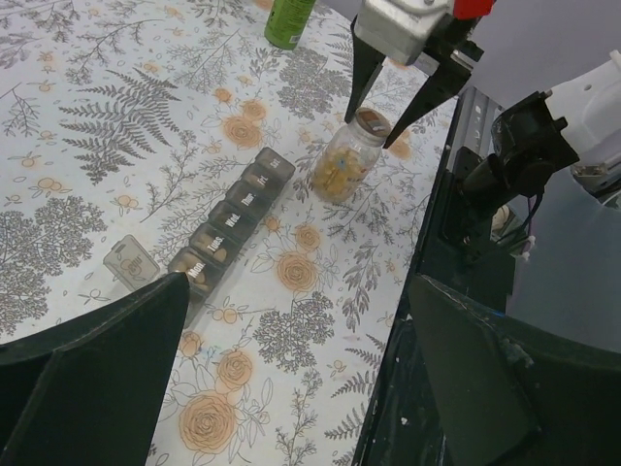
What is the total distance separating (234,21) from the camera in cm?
51.5

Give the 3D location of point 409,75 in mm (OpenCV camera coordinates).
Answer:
(179, -270, 633)

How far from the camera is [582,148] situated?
1.286 ft

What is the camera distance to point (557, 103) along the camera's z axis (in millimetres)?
392

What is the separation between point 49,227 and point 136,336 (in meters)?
0.241

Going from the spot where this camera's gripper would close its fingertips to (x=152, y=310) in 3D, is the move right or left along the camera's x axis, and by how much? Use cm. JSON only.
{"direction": "left", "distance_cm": 4.4}

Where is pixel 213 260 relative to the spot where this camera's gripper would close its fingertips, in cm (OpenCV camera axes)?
(-7.0, 0.1, 15.6)

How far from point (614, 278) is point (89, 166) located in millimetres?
716

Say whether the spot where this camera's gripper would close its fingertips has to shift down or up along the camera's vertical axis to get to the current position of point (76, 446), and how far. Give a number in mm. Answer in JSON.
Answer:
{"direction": "down", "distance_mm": 25}

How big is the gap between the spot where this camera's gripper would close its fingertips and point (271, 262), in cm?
20.5

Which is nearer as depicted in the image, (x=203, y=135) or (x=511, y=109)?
(x=203, y=135)

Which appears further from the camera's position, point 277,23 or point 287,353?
point 277,23

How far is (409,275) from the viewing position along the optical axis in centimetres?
41.3

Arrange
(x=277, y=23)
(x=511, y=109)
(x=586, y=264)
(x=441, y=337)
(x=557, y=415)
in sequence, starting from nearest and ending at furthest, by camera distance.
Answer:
(x=557, y=415) → (x=441, y=337) → (x=511, y=109) → (x=277, y=23) → (x=586, y=264)

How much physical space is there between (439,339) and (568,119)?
376 millimetres

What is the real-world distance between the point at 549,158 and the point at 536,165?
19 mm

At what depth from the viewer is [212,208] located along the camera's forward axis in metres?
0.356

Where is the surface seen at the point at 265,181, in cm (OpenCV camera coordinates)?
(-3.6, -5.3, 36.6)

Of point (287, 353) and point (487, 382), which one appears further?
point (287, 353)

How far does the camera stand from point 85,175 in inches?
12.71

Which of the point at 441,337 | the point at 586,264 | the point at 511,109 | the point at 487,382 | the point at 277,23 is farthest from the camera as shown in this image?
the point at 586,264

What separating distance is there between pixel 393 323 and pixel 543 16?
1.818ft

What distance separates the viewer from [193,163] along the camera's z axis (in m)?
0.373

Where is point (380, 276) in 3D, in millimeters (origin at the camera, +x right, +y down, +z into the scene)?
(81, 41, 394)

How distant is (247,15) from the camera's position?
1.757 ft

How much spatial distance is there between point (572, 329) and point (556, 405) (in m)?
0.517

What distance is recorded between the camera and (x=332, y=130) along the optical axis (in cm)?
48.1
